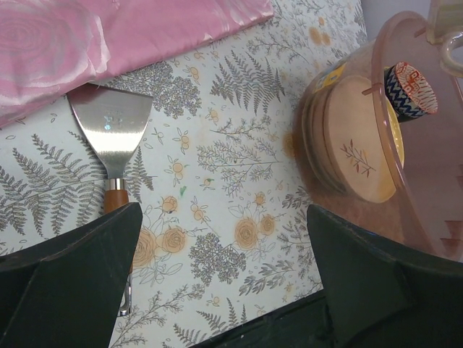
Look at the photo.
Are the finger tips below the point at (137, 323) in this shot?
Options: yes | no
no
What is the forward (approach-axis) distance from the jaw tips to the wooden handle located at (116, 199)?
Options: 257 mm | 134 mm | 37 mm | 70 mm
70 mm
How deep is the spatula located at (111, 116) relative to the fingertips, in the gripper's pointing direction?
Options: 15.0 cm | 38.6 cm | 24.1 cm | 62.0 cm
15.0 cm
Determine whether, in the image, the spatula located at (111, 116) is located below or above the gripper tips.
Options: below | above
above
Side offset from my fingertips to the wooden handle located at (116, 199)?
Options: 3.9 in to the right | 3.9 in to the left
3.9 in to the left
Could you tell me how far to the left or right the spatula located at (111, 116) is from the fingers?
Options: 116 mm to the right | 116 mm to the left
116 mm to the left
